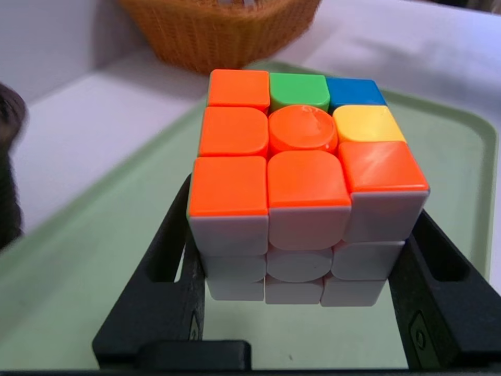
> For the multicoloured plastic puzzle cube, is its width over 5 inches?
[A] Yes
[B] No
[B] No
> Estimate the distance between the camera and the tray.
[A] 4.4 inches
[B] 7.5 inches
[C] 12.5 inches
[D] 2.6 inches
[B] 7.5 inches
> How far does the camera sit from the multicoloured plastic puzzle cube?
[A] 5.2 inches
[B] 3.1 inches
[B] 3.1 inches
